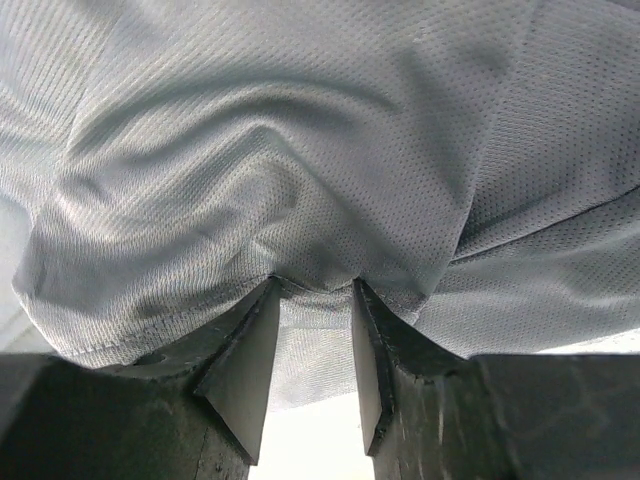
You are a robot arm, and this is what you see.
**Give me the depth of the surface at (72,317).
(A) 8 cm
(B) 15 cm**
(B)

**What's the distance between the surface at (217,337) and the surface at (307,369)?
(A) 11 cm
(B) 6 cm
(C) 1 cm
(D) 3 cm**
(A)

**Depth-wise, which is further back, the surface at (217,337) or the surface at (266,147)?
(A) the surface at (266,147)
(B) the surface at (217,337)**
(A)

